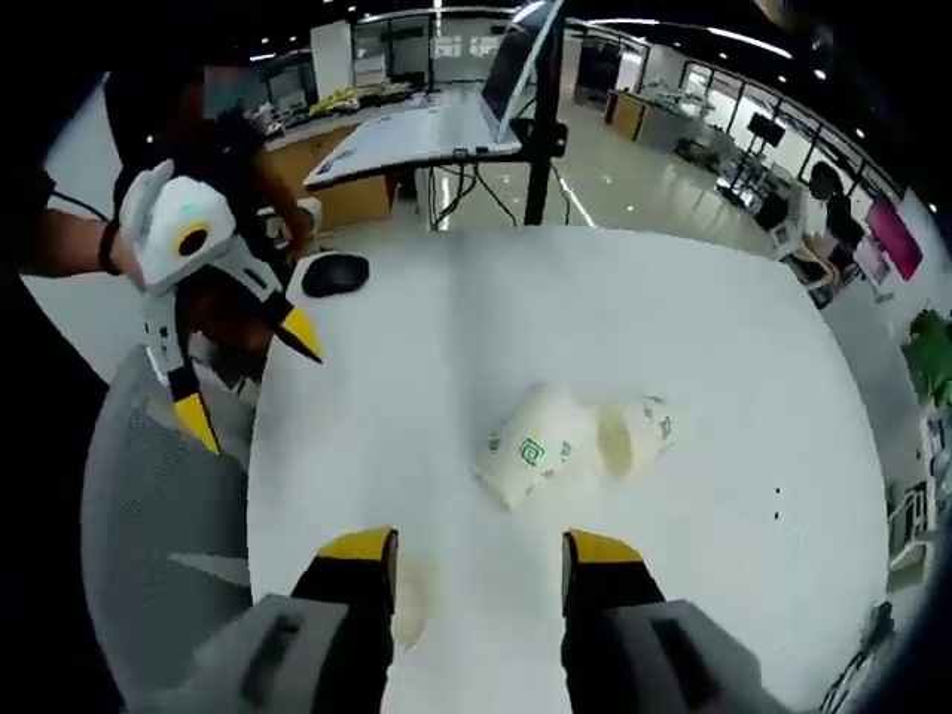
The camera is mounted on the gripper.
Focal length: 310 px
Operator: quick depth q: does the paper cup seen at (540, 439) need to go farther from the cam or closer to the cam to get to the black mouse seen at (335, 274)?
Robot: farther
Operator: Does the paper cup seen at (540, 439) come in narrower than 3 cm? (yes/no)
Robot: no
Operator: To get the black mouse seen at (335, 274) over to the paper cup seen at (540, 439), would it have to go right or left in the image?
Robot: right
